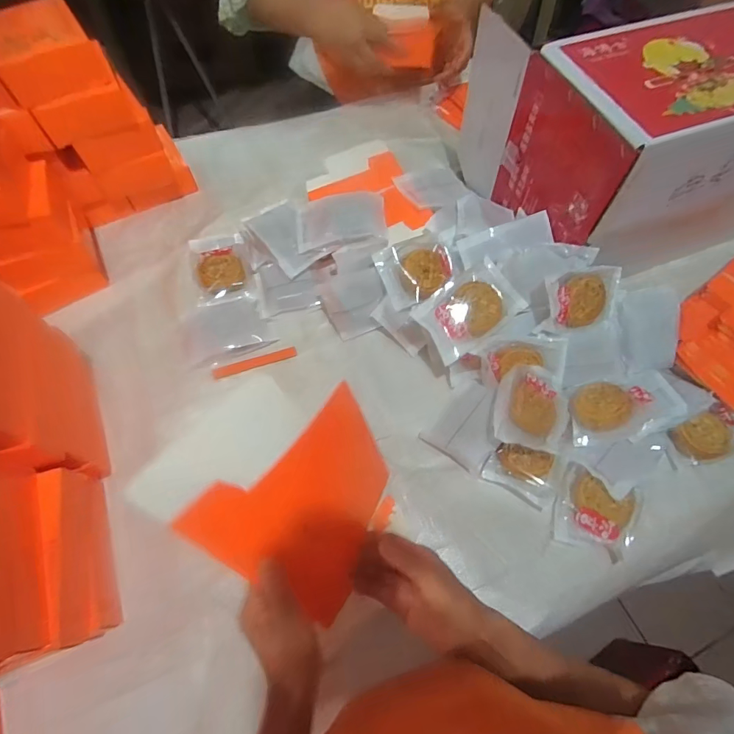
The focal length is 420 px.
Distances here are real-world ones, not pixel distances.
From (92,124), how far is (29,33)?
101 mm

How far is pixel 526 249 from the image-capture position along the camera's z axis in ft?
1.817

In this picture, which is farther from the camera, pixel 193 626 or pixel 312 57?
pixel 312 57

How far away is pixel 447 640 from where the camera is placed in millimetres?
357

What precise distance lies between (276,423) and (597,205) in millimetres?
471

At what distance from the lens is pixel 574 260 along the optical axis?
563 mm

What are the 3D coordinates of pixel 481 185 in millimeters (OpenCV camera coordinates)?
(201, -312, 740)

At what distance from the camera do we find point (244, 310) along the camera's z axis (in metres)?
0.645

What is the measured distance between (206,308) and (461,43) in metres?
0.693

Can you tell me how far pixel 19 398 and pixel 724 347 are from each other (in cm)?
84.9

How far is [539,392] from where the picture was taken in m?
0.528

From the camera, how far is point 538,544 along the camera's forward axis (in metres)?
0.479

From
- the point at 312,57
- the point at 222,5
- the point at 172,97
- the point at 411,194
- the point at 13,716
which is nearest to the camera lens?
the point at 13,716

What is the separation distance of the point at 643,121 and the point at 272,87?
1893 mm

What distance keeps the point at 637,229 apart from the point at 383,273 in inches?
13.81

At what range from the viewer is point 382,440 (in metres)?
0.554

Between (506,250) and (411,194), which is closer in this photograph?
(506,250)

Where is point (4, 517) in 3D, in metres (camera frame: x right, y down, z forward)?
(-0.314, 0.132, 0.367)

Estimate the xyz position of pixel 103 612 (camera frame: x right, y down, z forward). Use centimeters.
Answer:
(-27.7, 26.0, 43.7)

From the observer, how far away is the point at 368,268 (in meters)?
0.605

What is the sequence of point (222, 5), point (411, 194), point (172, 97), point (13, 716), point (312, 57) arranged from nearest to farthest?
point (13, 716) → point (411, 194) → point (222, 5) → point (312, 57) → point (172, 97)

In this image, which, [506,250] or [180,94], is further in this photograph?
[180,94]

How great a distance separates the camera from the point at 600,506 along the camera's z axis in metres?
0.486
